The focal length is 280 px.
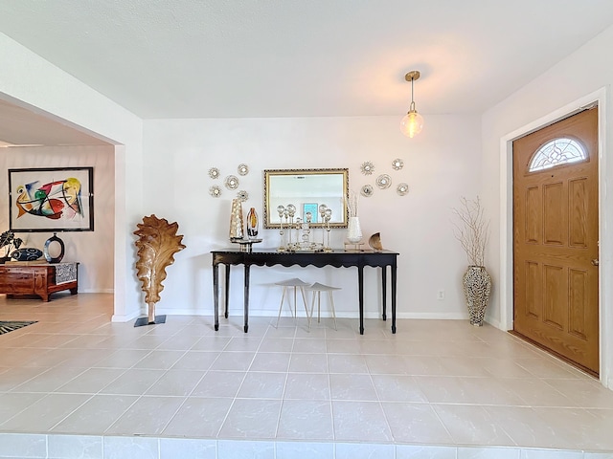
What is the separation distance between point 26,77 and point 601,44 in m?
4.01

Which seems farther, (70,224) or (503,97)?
(70,224)

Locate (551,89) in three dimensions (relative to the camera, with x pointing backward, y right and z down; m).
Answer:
(-2.32, 2.01, -1.15)

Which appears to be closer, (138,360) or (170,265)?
(138,360)

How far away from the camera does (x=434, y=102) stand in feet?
9.66

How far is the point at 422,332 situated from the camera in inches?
114

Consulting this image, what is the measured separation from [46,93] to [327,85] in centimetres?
226

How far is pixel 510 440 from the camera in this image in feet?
4.58

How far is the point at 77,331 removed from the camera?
2922 millimetres

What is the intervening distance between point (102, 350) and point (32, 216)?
12.5 feet

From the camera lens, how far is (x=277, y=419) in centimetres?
154

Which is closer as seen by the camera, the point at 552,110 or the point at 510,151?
the point at 552,110

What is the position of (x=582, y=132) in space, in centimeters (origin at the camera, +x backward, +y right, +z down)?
(-211, 206, -73)

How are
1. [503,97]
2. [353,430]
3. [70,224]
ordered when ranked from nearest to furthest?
[353,430] → [503,97] → [70,224]

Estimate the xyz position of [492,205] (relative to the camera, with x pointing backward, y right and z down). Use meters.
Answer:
(-3.08, 2.03, -0.27)

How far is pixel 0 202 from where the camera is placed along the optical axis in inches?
186

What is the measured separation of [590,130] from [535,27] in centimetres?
85

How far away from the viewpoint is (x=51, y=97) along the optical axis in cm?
225

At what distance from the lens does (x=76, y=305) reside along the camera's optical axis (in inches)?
155

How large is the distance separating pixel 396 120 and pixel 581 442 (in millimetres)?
3031

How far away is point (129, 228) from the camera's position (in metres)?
3.32

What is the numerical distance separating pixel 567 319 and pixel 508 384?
2.91 ft

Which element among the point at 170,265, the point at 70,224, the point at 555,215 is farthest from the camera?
the point at 70,224
